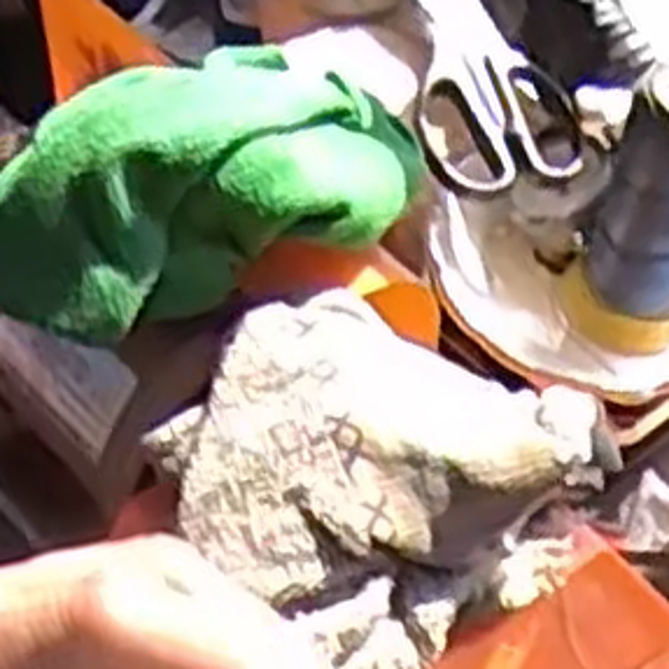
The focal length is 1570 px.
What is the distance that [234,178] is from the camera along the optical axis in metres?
0.466

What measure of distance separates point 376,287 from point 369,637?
125 millimetres

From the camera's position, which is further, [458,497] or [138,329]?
[138,329]

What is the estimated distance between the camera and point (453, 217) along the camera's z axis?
2.125 feet

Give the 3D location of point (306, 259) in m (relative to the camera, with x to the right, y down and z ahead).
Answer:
(-0.008, -0.022, 0.483)

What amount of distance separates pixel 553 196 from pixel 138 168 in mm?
235

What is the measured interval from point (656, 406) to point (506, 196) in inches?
4.16

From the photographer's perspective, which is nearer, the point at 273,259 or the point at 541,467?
the point at 541,467

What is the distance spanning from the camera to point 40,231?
1.571 feet

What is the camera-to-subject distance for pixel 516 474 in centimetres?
41.9

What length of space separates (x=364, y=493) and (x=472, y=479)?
29 millimetres

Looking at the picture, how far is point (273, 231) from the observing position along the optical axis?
0.474 m

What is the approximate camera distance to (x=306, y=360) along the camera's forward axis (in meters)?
0.458

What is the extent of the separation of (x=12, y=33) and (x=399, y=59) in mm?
201

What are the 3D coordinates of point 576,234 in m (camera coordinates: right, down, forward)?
(0.098, -0.040, 0.638)

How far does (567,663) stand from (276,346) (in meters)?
0.129

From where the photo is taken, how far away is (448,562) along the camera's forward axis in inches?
16.65

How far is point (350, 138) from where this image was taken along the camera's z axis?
499mm

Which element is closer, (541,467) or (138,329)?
(541,467)

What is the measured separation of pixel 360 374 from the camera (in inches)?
18.06

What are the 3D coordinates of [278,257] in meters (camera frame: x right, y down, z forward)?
(-0.017, -0.023, 0.480)
